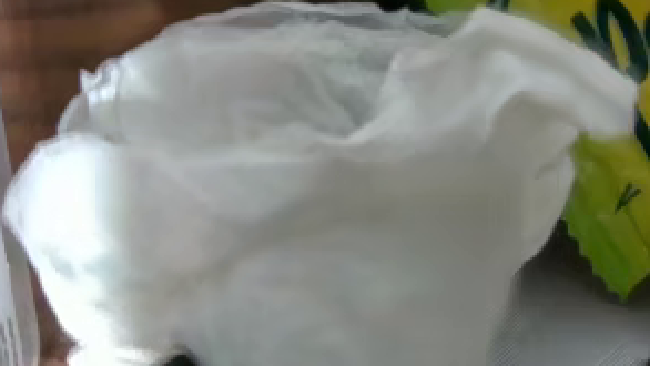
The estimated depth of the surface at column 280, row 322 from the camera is 0.09 m.
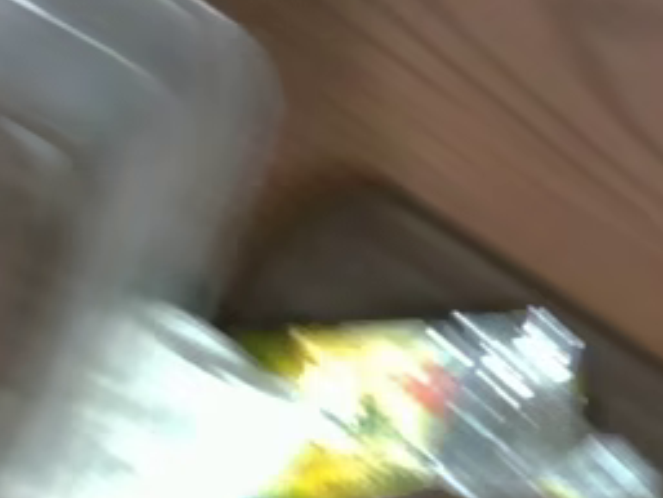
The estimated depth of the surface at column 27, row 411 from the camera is 0.25 m.
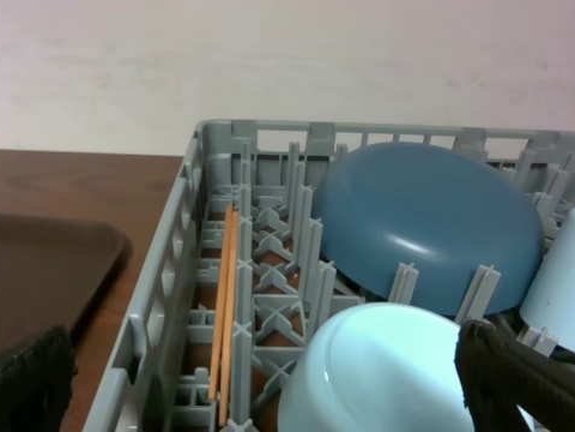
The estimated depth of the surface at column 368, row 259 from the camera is 0.29 m.
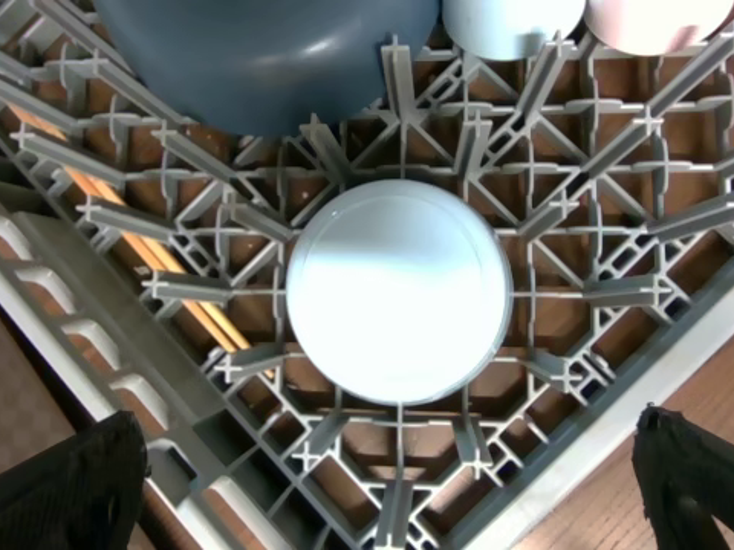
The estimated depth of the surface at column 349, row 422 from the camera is 0.31 m.
